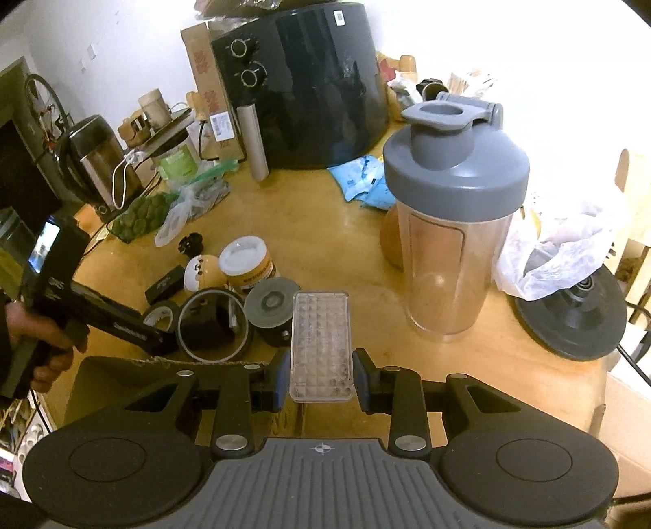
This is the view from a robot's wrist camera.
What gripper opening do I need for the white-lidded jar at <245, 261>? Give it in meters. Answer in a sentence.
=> Side to side, the width of the white-lidded jar at <245, 261> is about 0.049 meters.
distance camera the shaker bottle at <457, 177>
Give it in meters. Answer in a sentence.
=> The shaker bottle at <457, 177> appears at a camera distance of 0.132 meters.
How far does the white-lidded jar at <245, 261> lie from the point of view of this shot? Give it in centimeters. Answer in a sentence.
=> In camera coordinates, the white-lidded jar at <245, 261> has a depth of 30.4 centimeters.
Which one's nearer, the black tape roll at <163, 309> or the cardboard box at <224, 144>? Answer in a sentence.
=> In the depth comparison of the black tape roll at <163, 309> and the cardboard box at <224, 144>, the closer one is the black tape roll.
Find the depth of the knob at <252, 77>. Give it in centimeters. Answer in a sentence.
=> Seen from the camera, the knob at <252, 77> lies at a depth of 38.1 centimeters.
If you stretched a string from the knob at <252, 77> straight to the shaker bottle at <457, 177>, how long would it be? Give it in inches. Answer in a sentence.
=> The actual distance between the knob at <252, 77> and the shaker bottle at <457, 177> is close to 15.7 inches.
